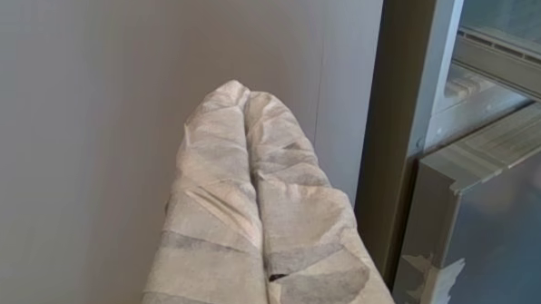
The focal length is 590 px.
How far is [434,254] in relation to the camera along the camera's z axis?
76.4cm

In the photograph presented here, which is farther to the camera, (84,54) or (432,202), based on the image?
(432,202)

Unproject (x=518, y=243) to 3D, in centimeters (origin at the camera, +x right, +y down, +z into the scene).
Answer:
(33.4, 12.5, 87.2)

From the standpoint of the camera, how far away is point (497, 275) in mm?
885

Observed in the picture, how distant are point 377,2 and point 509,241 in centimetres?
47.6

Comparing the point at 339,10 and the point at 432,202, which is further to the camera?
the point at 432,202

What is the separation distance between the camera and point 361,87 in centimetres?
54.9

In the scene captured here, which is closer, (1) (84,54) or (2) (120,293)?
(1) (84,54)

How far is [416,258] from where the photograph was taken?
0.798 m

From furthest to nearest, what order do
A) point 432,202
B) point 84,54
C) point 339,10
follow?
point 432,202 > point 339,10 > point 84,54

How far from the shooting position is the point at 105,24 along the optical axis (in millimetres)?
373

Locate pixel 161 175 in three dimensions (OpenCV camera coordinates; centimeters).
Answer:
(-8.6, 1.9, 46.1)

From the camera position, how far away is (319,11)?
1.559 feet

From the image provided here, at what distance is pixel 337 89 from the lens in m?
0.534

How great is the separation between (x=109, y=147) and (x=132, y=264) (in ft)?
0.392

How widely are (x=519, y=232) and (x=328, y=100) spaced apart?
45.3 cm

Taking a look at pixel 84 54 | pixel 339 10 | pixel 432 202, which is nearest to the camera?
pixel 84 54

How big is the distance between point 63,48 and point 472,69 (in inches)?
20.04

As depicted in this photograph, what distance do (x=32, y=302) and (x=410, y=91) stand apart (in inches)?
18.12

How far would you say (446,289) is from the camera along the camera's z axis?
0.804 m

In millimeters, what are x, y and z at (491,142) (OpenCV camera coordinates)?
(264, -12, 770)

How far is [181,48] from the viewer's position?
0.418 meters
